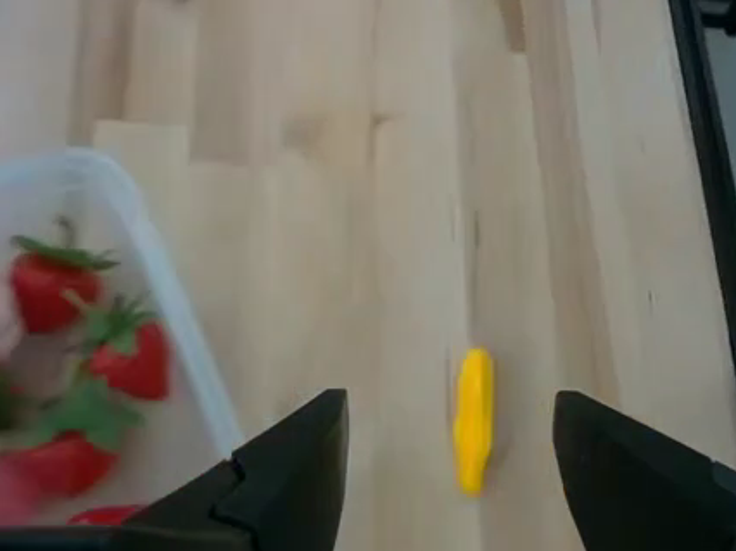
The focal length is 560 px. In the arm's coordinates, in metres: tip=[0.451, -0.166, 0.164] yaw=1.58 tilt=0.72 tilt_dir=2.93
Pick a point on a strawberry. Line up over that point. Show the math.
Strawberry: at (54, 270)
Spot straight below the gripper: (361, 472)
Offset right in the image ≈ -0.129 m
Offset up in the image ≈ 0.073 m
Image right, in the arm's axes = (cos(yaw), sin(yaw)) = (cos(1.58), sin(1.58)) = (-0.009, 1.000)
Image up, in the arm's axes = (-sin(yaw), cos(yaw)) = (-1.000, -0.009)
Move = offset right × image right + offset up × image up = -0.129 × (-0.009, 1.000) + 0.073 × (-1.000, -0.009) = (-0.072, -0.130) m
Target = tip + move = (0.451, -0.166) + (-0.072, -0.130) = (0.379, -0.296) m
Distance to move = √((-0.072)² + (-0.130)²) = 0.149 m
Already lined up (within 0.02 m)? 0.149 ≥ 0.02, so no
